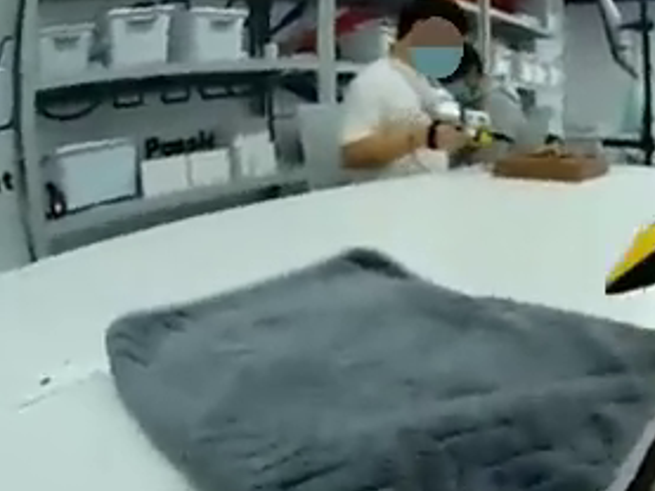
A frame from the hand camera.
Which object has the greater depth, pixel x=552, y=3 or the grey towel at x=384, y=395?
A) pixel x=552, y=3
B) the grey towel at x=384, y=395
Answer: A
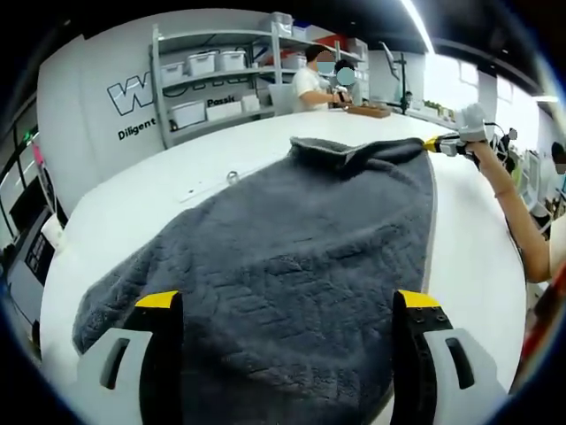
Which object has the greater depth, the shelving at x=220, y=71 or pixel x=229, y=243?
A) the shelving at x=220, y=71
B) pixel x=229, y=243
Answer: A
